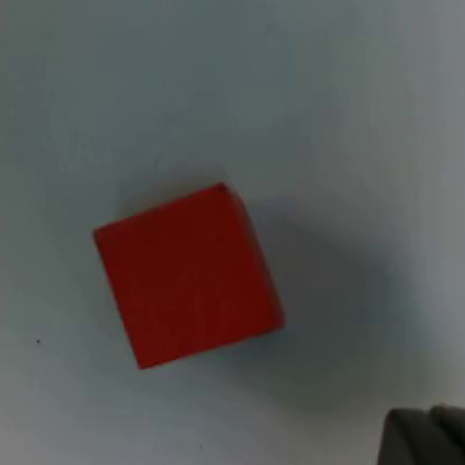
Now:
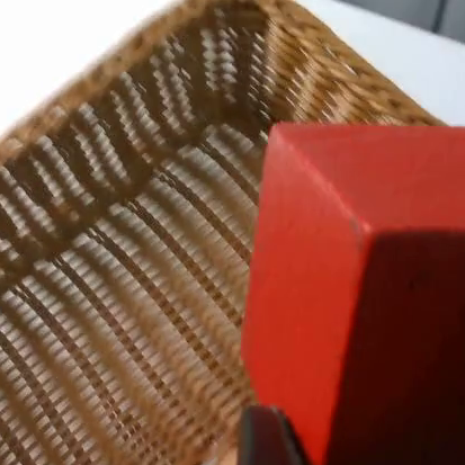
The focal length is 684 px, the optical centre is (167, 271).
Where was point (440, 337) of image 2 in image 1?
moved
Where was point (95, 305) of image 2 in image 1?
out of view
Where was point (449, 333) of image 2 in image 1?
moved
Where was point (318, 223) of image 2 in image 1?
moved
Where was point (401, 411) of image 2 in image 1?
moved
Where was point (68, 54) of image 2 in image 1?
out of view
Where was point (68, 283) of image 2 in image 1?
out of view
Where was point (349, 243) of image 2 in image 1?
moved
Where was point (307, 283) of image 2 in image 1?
moved
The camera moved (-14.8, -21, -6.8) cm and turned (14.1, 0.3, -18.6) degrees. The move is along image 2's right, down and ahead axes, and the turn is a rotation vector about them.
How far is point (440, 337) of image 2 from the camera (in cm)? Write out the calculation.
Same point in image 1: it moved, so can't triangulate
Estimated depth ≈ 9.2 cm
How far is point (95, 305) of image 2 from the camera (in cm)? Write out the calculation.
Same point in image 1: out of view, so can't triangulate
Estimated depth ≈ 42.3 cm
